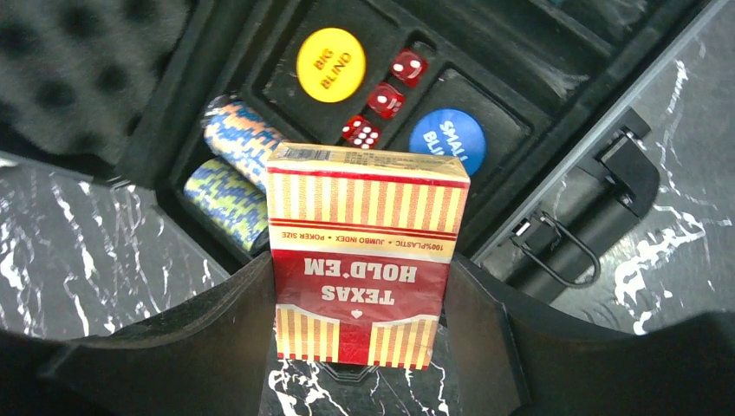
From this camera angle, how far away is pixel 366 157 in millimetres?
126

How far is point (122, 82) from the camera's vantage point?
0.812 feet

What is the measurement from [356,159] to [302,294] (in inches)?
2.14

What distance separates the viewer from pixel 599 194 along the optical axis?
23.0cm

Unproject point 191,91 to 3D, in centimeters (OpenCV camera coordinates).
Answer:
(-11.6, -7.9, 24.6)

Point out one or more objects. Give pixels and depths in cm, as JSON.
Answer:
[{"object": "blue SMALL BLIND disc", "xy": [447, 139], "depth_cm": 24.3}, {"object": "yellow-orange BIG BLIND disc", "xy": [329, 65], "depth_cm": 25.7}, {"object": "case latch", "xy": [590, 256], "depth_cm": 21.7}, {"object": "red-yellow card box", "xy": [364, 251], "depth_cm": 13.0}]

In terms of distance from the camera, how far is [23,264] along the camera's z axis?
1.355ft

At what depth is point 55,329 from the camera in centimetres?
41.8

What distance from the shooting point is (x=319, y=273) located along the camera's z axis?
135 mm

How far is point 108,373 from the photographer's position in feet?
0.160

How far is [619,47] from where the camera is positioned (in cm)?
19.3

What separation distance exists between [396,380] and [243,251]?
0.518 ft

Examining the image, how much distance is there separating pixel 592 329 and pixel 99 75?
0.296 meters

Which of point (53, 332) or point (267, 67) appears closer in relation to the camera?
point (267, 67)

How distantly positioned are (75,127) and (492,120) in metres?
0.275

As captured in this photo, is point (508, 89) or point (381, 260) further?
point (508, 89)

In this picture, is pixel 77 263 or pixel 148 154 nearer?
pixel 148 154

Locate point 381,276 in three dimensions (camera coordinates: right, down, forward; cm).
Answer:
(0.5, 2.3, 13.5)
